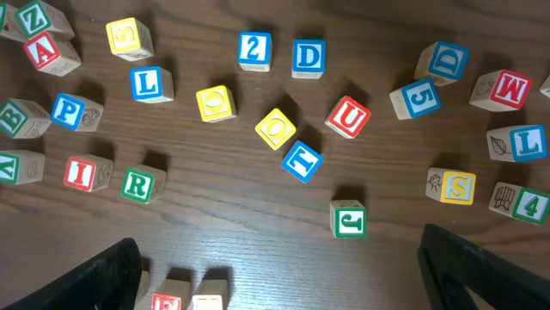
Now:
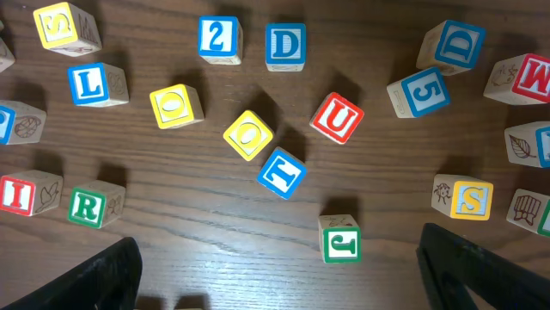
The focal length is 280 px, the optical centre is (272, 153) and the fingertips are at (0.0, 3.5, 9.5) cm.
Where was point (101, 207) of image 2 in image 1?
[149, 185]
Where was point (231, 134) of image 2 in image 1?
[262, 127]
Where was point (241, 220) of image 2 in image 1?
[264, 202]
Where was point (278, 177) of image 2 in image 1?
[299, 164]
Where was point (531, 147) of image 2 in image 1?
[507, 145]
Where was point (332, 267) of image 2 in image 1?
[340, 246]
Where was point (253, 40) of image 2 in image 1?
[280, 52]
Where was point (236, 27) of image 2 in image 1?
[269, 42]
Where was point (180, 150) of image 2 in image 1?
[215, 141]
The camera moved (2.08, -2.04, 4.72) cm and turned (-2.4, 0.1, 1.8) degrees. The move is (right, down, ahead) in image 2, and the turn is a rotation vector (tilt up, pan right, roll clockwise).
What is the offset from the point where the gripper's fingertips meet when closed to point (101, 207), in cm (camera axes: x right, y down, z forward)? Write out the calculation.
In image 1: (149, 185)
Lens distortion: small
Without the rotation = (149, 185) rotated by (2.4, -0.1, -1.8) degrees = (150, 177)
Shift in x = 150 - 101 = 49 px
Pixels from centre = 150 - 272 = -122 px
Depth = (focal length * move right - pixels from centre * move ahead) / shift = (280 * 2.08 - (-122) * 4.72) / 49 = (582.4 - (-575.84)) / 49 = 1158.24 / 49 = 23.6 cm
Right of the camera = (x - centre x) * depth / focal length = (101 - 272) * 23.6 / 280 = -14.4 cm
Down from the camera = (y - centre y) * depth / focal length = (207 - 153) * 23.6 / 280 = 4.6 cm
Offset = (right, down, depth) - fingertips = (-14.4, 4.6, 23.6) - (0.0, 3.5, 9.5) = (-14.4, 1.1, 14.1) cm
Between the fingers? no
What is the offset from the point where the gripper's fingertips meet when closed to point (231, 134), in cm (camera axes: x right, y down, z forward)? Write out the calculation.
In image 1: (262, 127)
Lens distortion: small
Without the rotation = (262, 127) rotated by (2.4, -0.1, -1.8) degrees = (260, 115)
Shift in x = 260 - 231 = 29 px
Pixels from centre = 260 - 272 = -12 px
Depth = (focal length * move right - pixels from centre * move ahead) / shift = (280 * 2.08 - (-12) * 4.72) / 29 = (582.4 - (-56.64)) / 29 = 639.04 / 29 = 22.0 cm
Right of the camera = (x - centre x) * depth / focal length = (231 - 272) * 22.0 / 280 = -3.2 cm
Down from the camera = (y - centre y) * depth / focal length = (134 - 153) * 22.0 / 280 = -1.5 cm
Offset = (right, down, depth) - fingertips = (-3.2, -1.5, 22.0) - (0.0, 3.5, 9.5) = (-3.2, -5.0, 12.5) cm
Between the fingers? no
